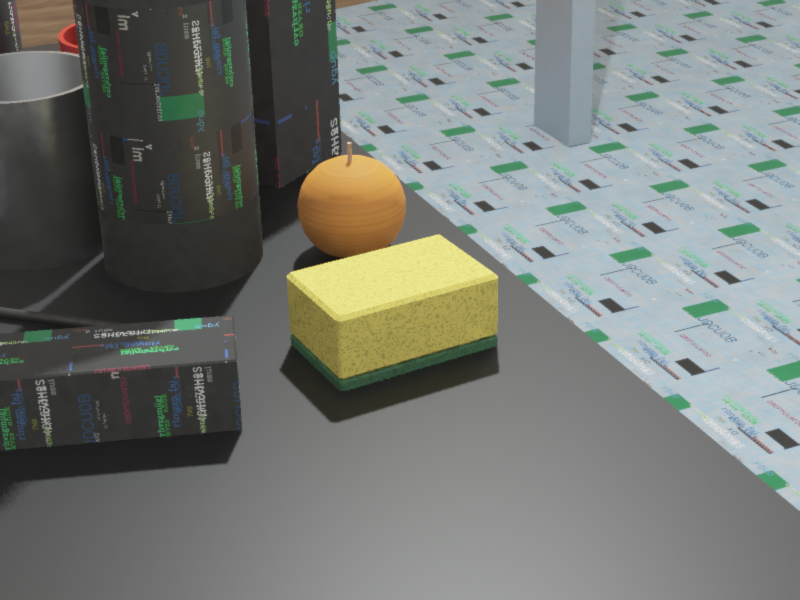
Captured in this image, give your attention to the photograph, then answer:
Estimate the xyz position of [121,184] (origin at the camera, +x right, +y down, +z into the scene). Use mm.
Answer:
(-145, -60, 802)

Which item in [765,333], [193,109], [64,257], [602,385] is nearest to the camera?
[602,385]

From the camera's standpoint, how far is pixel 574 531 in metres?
0.624

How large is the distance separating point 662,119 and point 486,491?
2855 mm

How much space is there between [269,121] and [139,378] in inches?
11.36

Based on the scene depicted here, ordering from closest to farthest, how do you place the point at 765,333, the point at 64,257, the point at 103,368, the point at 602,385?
the point at 103,368
the point at 602,385
the point at 64,257
the point at 765,333

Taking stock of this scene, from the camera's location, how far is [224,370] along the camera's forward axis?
682mm

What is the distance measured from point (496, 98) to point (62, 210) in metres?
2.776

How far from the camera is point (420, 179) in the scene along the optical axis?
3138 millimetres

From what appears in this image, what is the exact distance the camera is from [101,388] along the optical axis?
67.9cm

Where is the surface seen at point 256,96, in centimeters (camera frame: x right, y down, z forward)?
(-8.6, -12.2, 92.5)

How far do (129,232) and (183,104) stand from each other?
0.080m

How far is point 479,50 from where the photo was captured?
12.716 feet

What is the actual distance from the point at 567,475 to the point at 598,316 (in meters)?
1.949

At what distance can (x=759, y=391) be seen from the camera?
92.91 inches

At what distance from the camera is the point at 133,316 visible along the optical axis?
801 millimetres

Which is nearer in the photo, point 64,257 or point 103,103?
point 103,103

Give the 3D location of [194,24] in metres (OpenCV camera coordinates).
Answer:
(-0.102, -0.136, 0.763)

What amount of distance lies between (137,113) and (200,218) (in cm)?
6.5

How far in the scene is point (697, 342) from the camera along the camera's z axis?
250.2cm

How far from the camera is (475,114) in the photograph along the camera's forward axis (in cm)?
346.7

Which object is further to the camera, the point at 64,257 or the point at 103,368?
the point at 64,257
